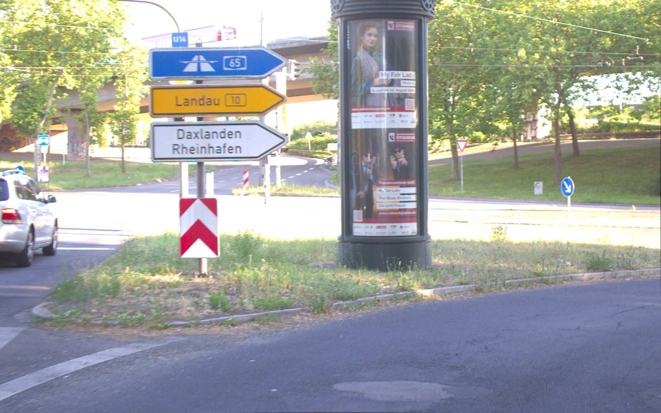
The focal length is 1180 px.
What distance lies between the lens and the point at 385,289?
15.8 meters

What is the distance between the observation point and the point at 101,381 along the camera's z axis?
904cm

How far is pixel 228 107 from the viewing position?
14.8m

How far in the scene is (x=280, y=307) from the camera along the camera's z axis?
13337mm

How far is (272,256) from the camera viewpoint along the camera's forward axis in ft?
66.9

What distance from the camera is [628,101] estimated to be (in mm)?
62613

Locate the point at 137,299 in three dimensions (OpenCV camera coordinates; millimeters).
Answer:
(-2189, 1112, 13563)

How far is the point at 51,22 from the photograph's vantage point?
2932 inches

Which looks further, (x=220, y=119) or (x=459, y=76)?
(x=459, y=76)

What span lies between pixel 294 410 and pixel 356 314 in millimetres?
5880

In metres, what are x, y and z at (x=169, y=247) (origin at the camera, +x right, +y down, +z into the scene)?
(-2.83, 0.80, 20.99)

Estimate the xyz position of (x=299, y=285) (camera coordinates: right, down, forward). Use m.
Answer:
(-0.35, 1.02, 14.50)

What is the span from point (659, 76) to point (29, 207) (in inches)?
1891

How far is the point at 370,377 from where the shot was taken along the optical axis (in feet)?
31.9

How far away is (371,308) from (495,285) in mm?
3259

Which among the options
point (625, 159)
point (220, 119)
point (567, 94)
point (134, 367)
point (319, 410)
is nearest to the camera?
point (319, 410)

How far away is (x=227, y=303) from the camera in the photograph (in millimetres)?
12481

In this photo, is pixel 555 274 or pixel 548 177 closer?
pixel 555 274

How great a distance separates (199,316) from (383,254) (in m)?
6.88

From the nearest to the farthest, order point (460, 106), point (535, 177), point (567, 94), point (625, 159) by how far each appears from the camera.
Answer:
point (567, 94)
point (460, 106)
point (535, 177)
point (625, 159)

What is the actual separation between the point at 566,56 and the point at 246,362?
55367mm

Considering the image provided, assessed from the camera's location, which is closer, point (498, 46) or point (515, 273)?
point (515, 273)

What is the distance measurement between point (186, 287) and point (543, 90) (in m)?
48.9
